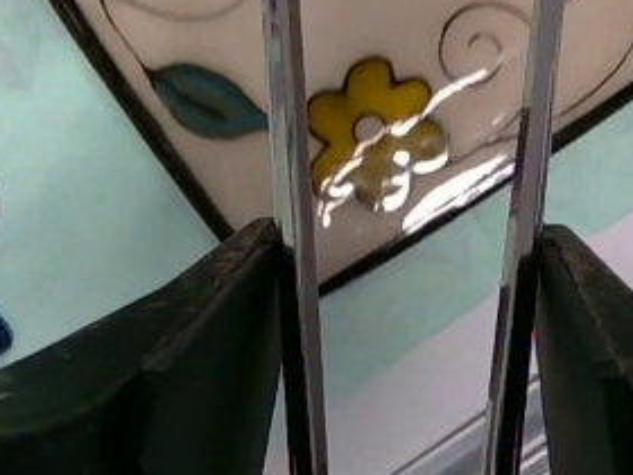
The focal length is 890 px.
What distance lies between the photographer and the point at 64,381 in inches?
3.43

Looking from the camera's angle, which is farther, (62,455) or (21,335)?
(21,335)

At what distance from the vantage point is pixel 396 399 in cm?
33.2

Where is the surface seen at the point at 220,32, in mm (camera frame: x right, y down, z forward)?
(-28, -61, 267)

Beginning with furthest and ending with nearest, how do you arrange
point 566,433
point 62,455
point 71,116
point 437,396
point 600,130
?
point 437,396
point 600,130
point 71,116
point 566,433
point 62,455

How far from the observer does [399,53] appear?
0.281m

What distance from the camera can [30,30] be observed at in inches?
10.53

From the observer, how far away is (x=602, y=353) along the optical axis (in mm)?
87

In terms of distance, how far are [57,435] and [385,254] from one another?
228 millimetres

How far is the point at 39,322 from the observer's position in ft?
0.967

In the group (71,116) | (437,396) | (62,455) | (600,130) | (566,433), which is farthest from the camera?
(437,396)

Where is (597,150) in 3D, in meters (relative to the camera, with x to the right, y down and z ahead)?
(0.104, -0.032, 0.317)

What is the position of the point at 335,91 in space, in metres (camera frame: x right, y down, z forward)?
(0.006, -0.046, 0.281)

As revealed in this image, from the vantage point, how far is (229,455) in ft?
0.384

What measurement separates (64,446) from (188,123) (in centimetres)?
20.5

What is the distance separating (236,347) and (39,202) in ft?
0.601

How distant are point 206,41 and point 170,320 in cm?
17.7

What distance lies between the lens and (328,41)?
0.905ft

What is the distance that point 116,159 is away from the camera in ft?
0.931

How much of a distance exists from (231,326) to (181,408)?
0.065ft

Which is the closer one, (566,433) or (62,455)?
(62,455)

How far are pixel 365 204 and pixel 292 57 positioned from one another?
0.053 meters

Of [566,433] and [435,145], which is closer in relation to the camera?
[566,433]
